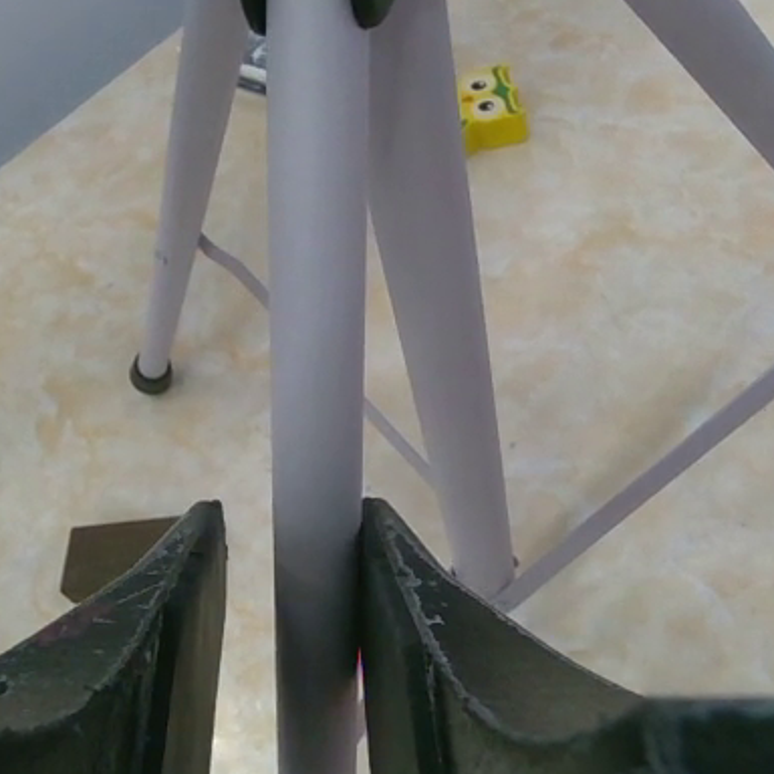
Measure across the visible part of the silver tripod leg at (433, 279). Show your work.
Actual size ≈ 1.8 cm
Edges: (388, 285), (478, 274)
Apparent size = √((478 - 388)² + (285 - 274)²) = 91 px
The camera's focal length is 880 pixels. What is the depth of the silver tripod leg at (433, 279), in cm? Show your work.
Distance from the camera = focal length × actual size / apparent size = 880 × 1.8 / 91 = 17.4 cm
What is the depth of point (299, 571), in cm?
12.2
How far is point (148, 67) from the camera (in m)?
0.603
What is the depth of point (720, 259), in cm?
38.8
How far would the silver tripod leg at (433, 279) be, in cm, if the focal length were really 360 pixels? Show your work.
Distance from the camera = focal length × actual size / apparent size = 360 × 1.8 / 91 = 7.1 cm
